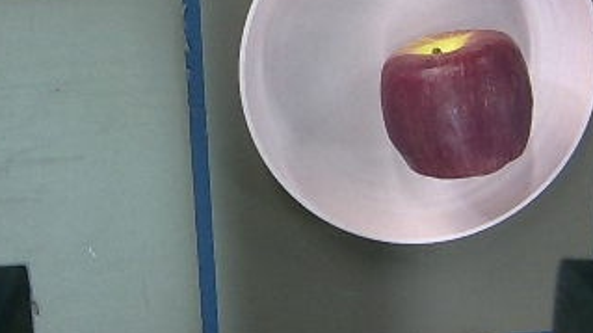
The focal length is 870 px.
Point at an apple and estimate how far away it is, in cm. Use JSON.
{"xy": [456, 103], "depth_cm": 41.9}
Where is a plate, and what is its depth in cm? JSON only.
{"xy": [307, 114], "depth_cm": 49.0}
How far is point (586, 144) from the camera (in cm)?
50.6
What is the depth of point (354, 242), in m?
0.512
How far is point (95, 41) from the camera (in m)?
0.485
